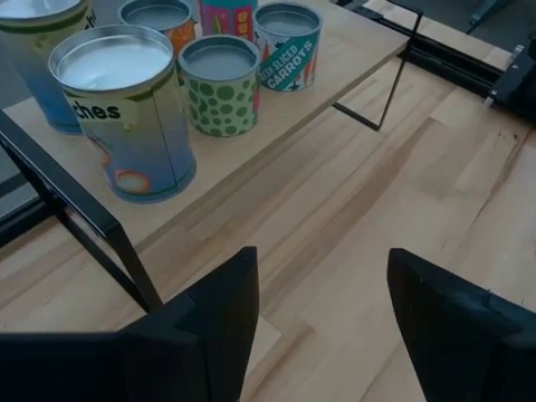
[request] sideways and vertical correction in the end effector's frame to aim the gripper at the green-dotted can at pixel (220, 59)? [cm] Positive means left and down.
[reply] (+7.1, -6.6)
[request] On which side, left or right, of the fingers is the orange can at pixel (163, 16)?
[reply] left
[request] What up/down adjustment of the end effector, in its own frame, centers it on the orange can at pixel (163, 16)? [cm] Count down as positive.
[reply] -10.5
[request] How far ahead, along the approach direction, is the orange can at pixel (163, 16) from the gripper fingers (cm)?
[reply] 26.3
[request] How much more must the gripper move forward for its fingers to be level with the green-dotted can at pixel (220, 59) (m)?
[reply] 0.211
